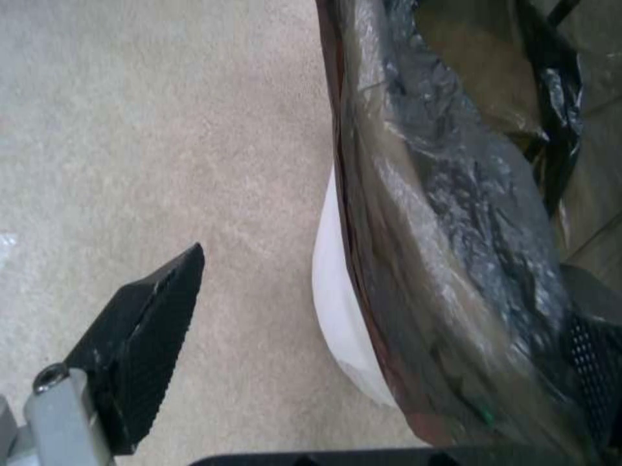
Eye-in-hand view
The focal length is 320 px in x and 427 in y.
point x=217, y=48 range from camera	436mm
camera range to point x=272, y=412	313mm
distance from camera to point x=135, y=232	343mm
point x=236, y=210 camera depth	369mm
